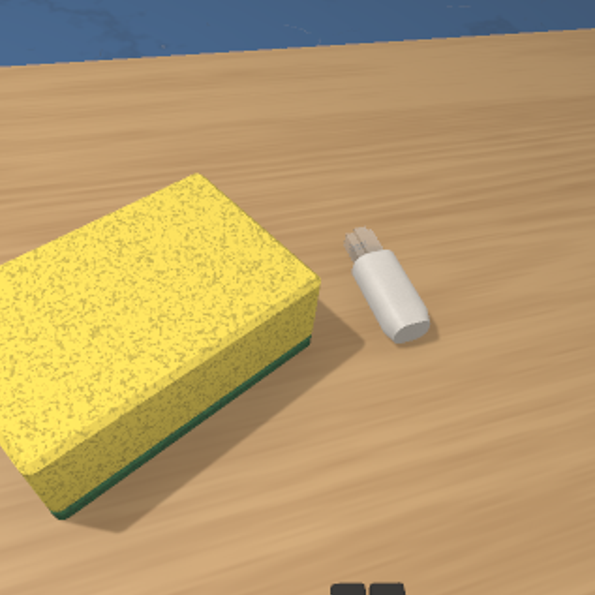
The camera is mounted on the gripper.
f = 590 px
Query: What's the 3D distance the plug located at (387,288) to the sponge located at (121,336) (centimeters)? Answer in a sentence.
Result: The Euclidean distance from the plug located at (387,288) to the sponge located at (121,336) measures 10 cm.
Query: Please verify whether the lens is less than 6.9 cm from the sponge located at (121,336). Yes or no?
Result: No
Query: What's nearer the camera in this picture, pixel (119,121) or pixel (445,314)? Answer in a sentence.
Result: Between pixel (445,314) and pixel (119,121), the nearer to the camera turns out to be pixel (445,314).
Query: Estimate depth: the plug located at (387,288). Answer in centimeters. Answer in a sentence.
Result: Relative to the camera, the plug located at (387,288) sits at a depth of 22 cm.
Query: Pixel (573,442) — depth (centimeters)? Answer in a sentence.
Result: The camera depth at pixel (573,442) is 20 cm.
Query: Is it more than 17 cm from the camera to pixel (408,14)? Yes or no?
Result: Yes
